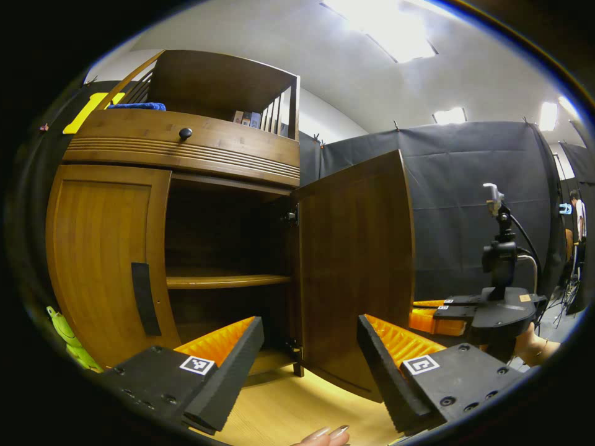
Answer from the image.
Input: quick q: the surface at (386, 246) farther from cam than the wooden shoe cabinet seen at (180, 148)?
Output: no
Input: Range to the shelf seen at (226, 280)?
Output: The depth is 376 mm.
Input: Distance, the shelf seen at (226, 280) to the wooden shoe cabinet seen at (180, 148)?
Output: Best guess: 316 mm.
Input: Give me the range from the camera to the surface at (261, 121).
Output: I'd estimate 739 mm.
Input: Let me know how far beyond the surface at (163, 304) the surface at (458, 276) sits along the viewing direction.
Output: 498 mm farther.
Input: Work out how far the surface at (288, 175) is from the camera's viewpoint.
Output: About 456 mm from the camera.
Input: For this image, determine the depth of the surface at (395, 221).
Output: The depth is 250 mm.
